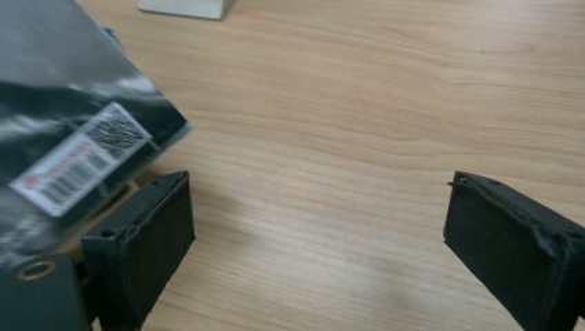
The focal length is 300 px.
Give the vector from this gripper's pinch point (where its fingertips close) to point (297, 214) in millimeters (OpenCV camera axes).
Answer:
(-6, 18, 39)

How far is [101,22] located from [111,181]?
211 mm

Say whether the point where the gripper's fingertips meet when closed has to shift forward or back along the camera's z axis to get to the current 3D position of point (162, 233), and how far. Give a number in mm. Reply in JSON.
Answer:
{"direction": "back", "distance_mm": 38}

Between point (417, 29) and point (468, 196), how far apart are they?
0.569ft

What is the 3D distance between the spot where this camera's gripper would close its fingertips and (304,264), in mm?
48

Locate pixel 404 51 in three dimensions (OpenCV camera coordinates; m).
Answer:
(0.077, -0.077, 0.203)

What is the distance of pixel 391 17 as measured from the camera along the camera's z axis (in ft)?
0.732

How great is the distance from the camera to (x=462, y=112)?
6.85 inches

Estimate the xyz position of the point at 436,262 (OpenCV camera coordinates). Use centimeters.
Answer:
(6.5, 4.4, 13.4)

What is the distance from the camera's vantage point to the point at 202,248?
0.147 metres

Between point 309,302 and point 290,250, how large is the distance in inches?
0.97

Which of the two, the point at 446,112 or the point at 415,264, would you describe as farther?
the point at 446,112

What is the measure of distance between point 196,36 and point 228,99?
0.075 meters

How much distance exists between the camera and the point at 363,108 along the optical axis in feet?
0.597

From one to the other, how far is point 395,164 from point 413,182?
0.043ft

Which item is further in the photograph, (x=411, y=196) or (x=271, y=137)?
(x=271, y=137)

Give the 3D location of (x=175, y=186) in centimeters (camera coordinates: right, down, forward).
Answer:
(-3.3, 0.6, 8.5)

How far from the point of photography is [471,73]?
188 mm

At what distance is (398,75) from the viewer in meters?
0.193

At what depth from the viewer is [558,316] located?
5.9cm

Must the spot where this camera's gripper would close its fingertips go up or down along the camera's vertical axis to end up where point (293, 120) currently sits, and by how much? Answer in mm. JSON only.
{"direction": "up", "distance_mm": 33}

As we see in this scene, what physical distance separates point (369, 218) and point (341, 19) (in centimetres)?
15.7

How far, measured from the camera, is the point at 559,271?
5.7cm

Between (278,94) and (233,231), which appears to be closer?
(233,231)

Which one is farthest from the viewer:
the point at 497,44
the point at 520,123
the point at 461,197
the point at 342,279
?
the point at 497,44

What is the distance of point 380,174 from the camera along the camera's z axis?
0.521ft

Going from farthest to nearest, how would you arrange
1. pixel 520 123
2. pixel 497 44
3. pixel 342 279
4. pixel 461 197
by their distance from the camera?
1. pixel 497 44
2. pixel 520 123
3. pixel 342 279
4. pixel 461 197
